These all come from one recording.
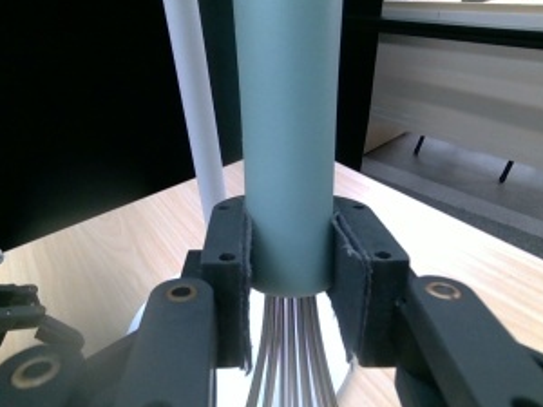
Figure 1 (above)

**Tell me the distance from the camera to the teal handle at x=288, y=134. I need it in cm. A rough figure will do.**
9 cm or so.

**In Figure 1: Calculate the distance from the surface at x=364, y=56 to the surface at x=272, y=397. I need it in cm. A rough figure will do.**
Looks like 135 cm.

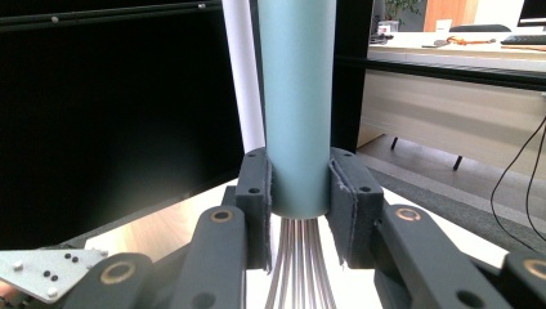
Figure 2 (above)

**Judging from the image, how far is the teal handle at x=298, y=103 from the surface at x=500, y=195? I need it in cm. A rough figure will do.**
About 179 cm.

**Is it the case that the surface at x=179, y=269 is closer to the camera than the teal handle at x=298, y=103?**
Yes

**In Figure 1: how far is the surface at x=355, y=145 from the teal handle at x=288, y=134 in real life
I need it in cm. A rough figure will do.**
Somewhere around 145 cm.

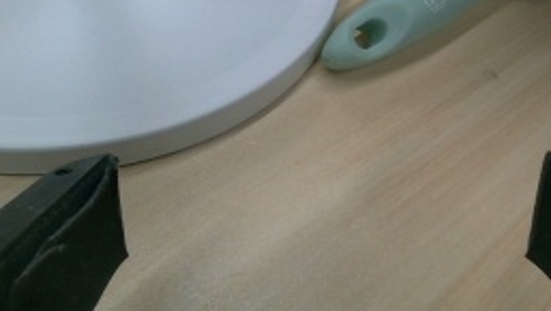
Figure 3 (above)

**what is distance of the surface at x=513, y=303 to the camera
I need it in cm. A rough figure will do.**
Roughly 13 cm from the viewpoint.

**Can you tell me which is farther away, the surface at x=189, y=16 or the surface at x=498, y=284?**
It would be the surface at x=189, y=16.

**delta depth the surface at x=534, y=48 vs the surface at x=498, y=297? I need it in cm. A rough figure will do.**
The surface at x=534, y=48 is 6 cm farther back.

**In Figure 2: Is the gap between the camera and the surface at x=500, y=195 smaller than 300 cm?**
Yes

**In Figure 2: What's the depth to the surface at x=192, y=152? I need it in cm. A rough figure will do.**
Close to 142 cm.

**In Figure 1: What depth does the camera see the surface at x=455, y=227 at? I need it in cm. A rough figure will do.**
I'd estimate 47 cm.

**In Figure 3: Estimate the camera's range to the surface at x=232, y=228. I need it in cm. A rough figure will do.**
About 13 cm from the camera.

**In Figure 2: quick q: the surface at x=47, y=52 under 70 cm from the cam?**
No

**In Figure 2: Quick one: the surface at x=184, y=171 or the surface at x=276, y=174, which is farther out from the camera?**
The surface at x=184, y=171 is farther.

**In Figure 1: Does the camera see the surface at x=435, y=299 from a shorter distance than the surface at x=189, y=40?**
Yes

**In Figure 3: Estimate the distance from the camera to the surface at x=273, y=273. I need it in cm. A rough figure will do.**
About 13 cm from the camera.

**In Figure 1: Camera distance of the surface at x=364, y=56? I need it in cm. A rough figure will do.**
The camera is 130 cm from the surface at x=364, y=56.

